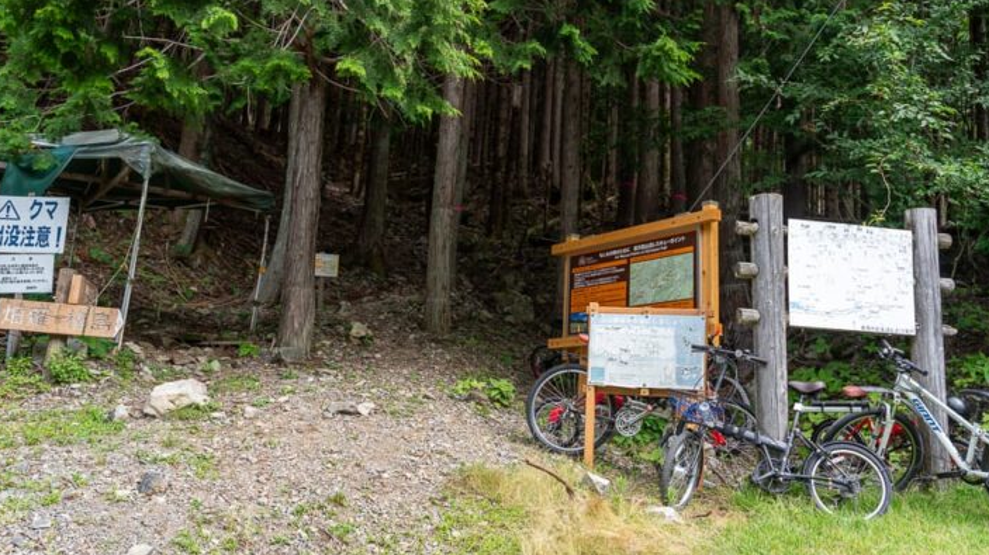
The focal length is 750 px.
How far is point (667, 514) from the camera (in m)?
4.984
